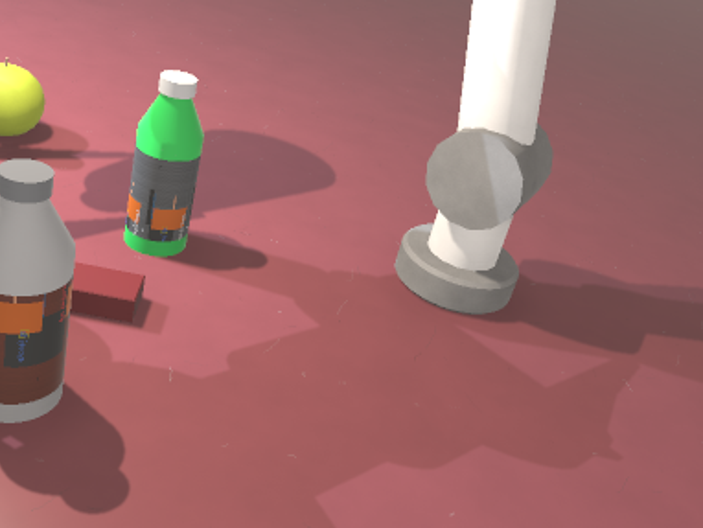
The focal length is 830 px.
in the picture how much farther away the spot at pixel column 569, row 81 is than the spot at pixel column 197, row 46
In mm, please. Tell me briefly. Around 371mm, I think.
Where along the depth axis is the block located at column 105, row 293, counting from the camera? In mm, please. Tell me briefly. 627mm, roughly.
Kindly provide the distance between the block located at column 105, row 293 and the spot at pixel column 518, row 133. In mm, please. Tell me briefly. ~364mm
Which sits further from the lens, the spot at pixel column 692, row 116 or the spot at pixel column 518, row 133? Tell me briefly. I think the spot at pixel column 692, row 116.
